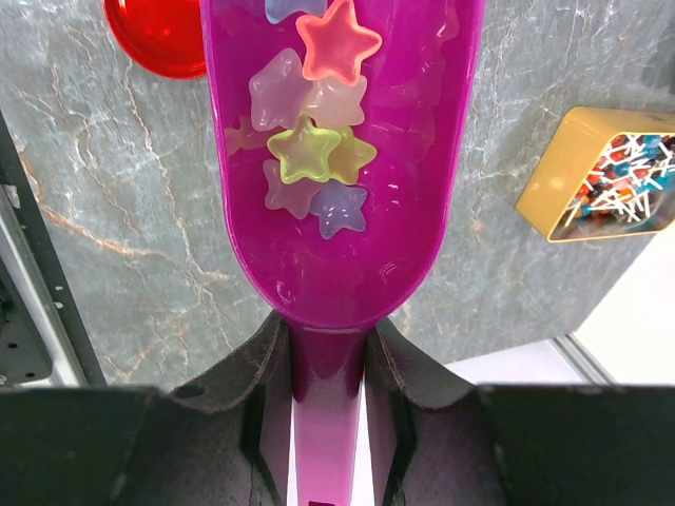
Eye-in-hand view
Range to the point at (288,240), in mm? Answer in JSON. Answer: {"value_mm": 112}
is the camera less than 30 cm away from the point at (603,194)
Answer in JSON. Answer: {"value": false}
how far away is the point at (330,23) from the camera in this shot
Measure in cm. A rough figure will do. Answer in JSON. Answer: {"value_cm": 9}
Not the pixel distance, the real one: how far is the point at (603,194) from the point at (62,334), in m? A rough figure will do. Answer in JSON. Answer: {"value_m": 0.53}
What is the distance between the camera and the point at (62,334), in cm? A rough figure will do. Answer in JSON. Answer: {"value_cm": 33}
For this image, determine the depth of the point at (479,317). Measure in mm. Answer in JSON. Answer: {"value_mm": 556}
